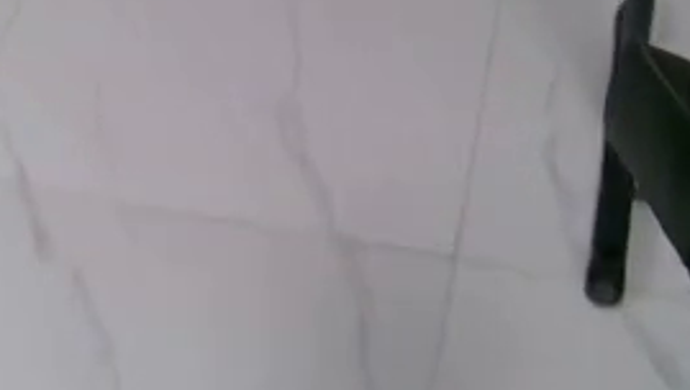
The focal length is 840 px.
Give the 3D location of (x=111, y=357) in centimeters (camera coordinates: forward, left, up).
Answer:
(111.0, 31.3, -21.8)

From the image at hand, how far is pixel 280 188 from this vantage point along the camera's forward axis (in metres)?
1.172

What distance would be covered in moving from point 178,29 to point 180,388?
22.63 inches

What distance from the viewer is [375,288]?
108.8 centimetres

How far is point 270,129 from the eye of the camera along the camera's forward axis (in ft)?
3.987

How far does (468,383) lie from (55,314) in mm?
561

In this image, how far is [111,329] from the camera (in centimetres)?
112.7

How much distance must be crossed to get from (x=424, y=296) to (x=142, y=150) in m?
0.475

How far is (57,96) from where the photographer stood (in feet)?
4.331

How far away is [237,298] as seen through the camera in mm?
1115

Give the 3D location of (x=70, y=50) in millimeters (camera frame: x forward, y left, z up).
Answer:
(1358, 467, 243)

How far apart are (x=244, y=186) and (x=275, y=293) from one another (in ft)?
0.547

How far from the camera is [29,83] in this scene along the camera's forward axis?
1.342 metres

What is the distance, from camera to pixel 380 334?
3.487 feet

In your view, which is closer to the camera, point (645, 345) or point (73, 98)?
point (645, 345)

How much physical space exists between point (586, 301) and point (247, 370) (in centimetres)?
41.3

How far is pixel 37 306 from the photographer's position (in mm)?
1162

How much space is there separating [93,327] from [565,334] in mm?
602

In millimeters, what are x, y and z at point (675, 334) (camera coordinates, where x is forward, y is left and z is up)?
(1006, -359, -151)
